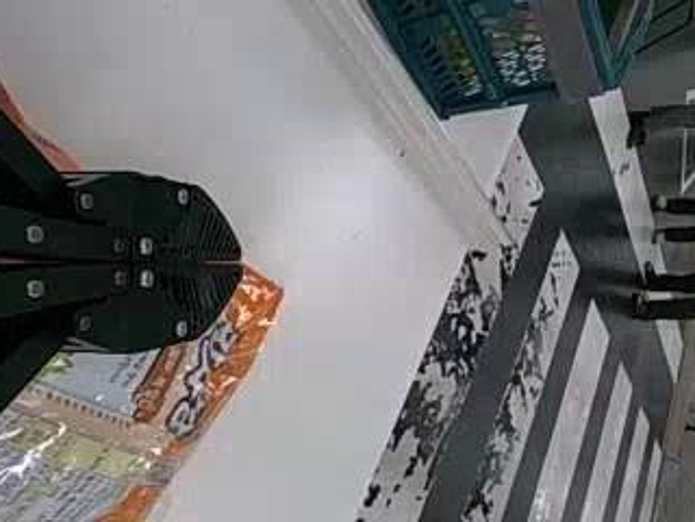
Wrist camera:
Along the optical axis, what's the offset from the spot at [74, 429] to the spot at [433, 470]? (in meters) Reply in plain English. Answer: Relative to the camera, the spot at [433, 470] is deeper than the spot at [74, 429] by 1.550 m.
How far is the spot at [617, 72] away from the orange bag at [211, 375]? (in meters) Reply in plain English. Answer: Going straight from the spot at [617, 72] to the orange bag at [211, 375] covers 0.355 m.
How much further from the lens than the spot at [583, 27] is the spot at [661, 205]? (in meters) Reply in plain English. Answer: Along the depth axis, the spot at [661, 205] lies beyond the spot at [583, 27] by 3.698 m.
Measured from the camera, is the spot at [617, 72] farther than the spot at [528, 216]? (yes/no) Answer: no
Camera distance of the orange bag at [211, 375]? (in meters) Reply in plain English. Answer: The camera sees the orange bag at [211, 375] at a depth of 0.296 m.
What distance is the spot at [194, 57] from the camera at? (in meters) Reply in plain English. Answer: In camera coordinates, the spot at [194, 57] has a depth of 0.280 m.
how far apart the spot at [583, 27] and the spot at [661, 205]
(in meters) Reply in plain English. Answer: Between the spot at [583, 27] and the spot at [661, 205], the distance is 4.573 m.
